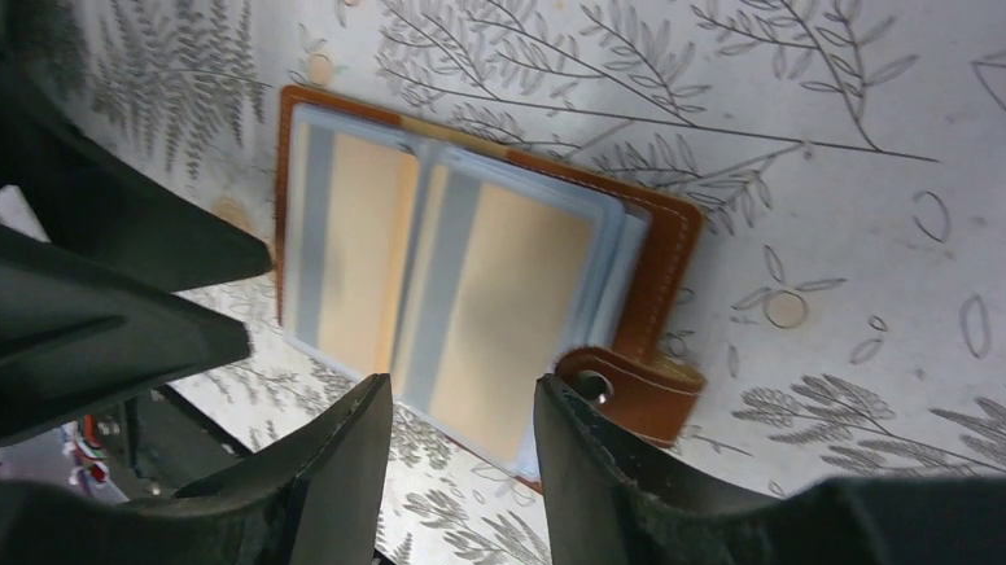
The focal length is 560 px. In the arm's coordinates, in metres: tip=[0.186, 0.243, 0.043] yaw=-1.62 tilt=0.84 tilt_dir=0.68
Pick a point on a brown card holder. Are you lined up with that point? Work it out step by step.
Brown card holder: at (651, 388)
Spot straight below the gripper: (516, 356)
Offset right in the picture ≈ 0.043 m
Offset up in the picture ≈ 0.002 m
Picture right, in the arm's axes = (cos(yaw), sin(yaw)) = (cos(-1.62), sin(-1.62)) = (-0.049, -0.999)
Picture up, in the arm's axes = (-sin(yaw), cos(yaw)) = (0.999, -0.049)
Move = offset right * picture right + offset up * picture up = 0.043 * (-0.049, -0.999) + 0.002 * (0.999, -0.049) = (0.000, -0.043) m
New position = tip + move = (0.186, 0.243) + (0.000, -0.043) = (0.186, 0.200) m
Length of the move = sqrt(0.000^2 + (-0.043)^2) = 0.043 m
Lined up (within 0.02 m)? 0.043 >= 0.02, so no
